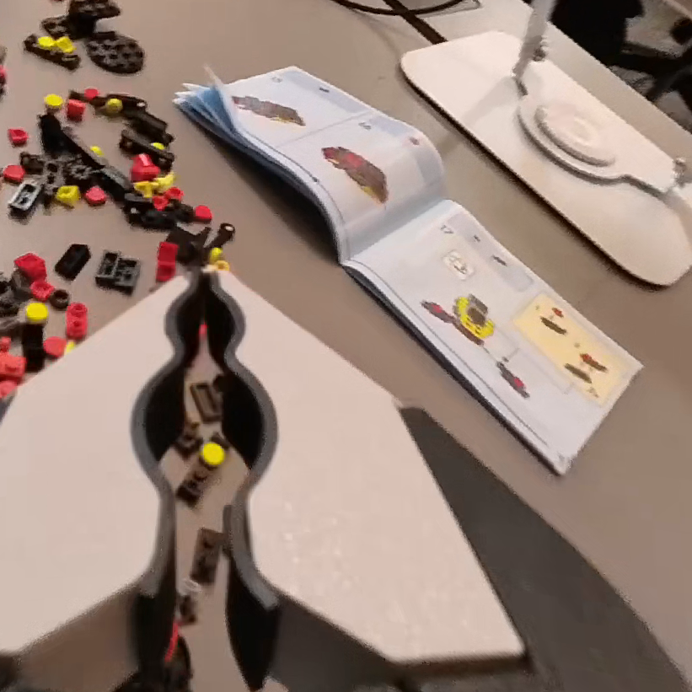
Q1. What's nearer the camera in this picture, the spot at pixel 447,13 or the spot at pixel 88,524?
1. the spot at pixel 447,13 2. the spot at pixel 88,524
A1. 2

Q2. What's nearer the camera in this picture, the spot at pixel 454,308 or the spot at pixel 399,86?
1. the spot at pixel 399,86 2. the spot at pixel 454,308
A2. 2

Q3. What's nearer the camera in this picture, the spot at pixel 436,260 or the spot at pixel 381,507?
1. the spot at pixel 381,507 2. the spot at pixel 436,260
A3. 1

